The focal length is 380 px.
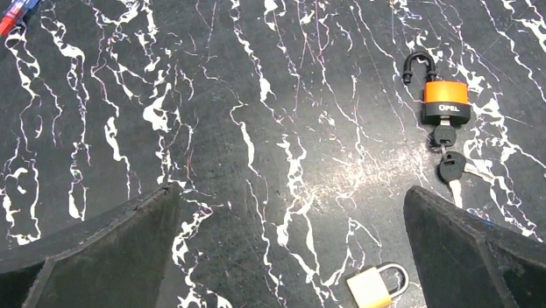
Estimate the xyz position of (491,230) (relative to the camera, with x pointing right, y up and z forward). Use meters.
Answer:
(0.056, -0.020, 0.094)

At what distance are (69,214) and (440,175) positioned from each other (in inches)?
15.39

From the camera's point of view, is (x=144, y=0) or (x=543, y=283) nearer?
(x=543, y=283)

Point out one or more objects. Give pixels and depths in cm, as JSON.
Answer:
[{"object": "key", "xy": [444, 136], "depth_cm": 37.6}]

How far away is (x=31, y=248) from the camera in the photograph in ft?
0.29

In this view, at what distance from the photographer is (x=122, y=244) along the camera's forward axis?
10.5 centimetres

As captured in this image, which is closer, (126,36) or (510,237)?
(510,237)

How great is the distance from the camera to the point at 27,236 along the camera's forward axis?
0.41 m

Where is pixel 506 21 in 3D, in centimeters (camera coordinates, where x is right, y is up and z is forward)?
(27.0, 15.4, 41.7)

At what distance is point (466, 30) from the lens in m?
0.42

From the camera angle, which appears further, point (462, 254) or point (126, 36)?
point (126, 36)

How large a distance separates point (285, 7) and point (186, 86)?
5.93 inches

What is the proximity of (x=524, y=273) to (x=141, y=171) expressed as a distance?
396 millimetres

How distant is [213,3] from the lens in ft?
1.51

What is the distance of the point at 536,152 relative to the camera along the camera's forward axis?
0.38 meters

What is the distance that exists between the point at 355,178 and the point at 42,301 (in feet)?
1.12

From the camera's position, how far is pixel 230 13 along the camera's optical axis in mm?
456

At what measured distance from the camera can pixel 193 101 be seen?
1.417 feet
